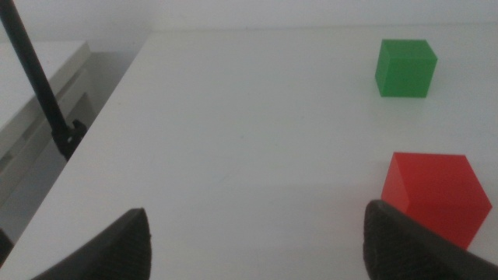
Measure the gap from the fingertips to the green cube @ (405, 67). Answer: I estimate 33.5cm.
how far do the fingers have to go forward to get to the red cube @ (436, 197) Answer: Something like 9.2cm.
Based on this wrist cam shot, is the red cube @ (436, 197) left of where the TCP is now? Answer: no
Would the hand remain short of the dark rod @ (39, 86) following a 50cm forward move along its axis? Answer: no
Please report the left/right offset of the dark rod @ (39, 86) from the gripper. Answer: Just about 21.9cm to the left.
